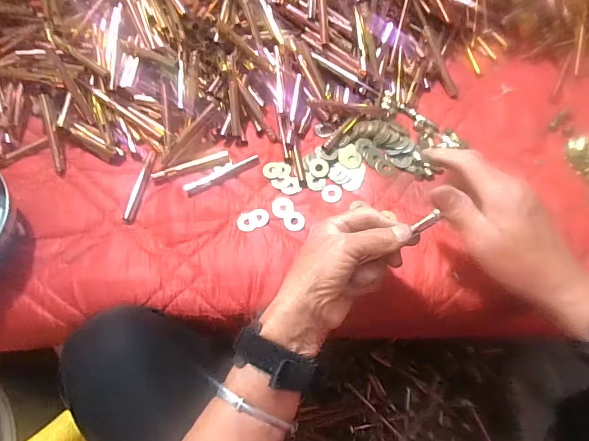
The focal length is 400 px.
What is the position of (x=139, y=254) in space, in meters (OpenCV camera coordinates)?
(-0.160, 0.036, 0.413)

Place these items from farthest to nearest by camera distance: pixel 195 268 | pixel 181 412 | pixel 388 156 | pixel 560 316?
pixel 388 156 → pixel 195 268 → pixel 181 412 → pixel 560 316

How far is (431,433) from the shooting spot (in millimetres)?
641

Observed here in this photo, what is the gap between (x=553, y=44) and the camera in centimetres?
50.7

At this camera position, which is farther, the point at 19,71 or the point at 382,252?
the point at 19,71

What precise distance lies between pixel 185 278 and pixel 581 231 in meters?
0.409

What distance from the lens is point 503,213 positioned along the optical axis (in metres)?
0.289

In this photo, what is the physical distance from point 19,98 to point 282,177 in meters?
0.333

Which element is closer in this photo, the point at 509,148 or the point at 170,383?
the point at 170,383

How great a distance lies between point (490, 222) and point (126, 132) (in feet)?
1.314

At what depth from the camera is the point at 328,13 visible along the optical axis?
47.3cm

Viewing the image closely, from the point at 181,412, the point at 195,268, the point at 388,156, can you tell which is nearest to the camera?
the point at 181,412

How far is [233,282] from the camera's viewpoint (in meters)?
0.397

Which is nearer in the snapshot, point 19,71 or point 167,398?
point 167,398

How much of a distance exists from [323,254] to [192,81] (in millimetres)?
279

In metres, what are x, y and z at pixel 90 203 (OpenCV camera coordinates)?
(-0.225, -0.019, 0.441)

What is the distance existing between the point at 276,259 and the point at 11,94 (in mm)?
378

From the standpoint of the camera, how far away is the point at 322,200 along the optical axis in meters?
0.438

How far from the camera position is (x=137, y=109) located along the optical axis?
0.479m

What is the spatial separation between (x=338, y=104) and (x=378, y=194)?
0.120m

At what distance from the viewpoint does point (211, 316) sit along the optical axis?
0.391m

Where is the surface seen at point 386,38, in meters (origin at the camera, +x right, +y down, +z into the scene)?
(0.113, -0.224, 0.491)

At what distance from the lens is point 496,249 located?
290 mm
